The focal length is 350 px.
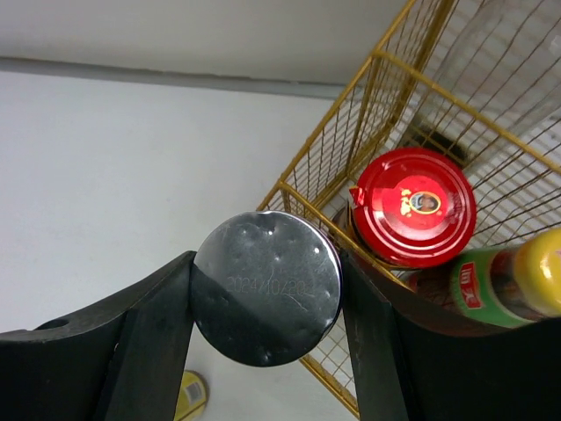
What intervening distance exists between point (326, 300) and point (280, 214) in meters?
0.035

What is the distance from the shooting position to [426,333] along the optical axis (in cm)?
6.1

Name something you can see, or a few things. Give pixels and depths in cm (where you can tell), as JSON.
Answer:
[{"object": "yellow cap", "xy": [546, 271], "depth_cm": 11.9}, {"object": "gold wire basket", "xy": [386, 115]}, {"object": "silver cap", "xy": [265, 286], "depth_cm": 12.2}, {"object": "red-capped jar", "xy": [412, 206], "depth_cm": 18.0}]

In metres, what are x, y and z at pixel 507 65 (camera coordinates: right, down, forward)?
(0.191, -0.122, 0.289)

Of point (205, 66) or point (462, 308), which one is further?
point (205, 66)

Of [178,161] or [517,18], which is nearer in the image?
[517,18]

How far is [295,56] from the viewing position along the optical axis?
38.2 centimetres

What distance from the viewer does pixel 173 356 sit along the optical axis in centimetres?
11.2

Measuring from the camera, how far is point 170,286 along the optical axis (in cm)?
10.9

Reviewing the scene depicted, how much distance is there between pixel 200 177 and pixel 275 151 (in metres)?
0.088

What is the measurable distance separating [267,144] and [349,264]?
10.96 inches

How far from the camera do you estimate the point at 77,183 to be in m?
0.391

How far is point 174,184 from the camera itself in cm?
38.2

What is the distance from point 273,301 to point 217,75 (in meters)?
0.373

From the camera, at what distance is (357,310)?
4.58 inches

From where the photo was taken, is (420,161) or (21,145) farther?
(21,145)

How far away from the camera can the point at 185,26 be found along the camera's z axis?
14.30 inches

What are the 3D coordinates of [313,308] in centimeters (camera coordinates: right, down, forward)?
(1.1, 3.4, 12.0)
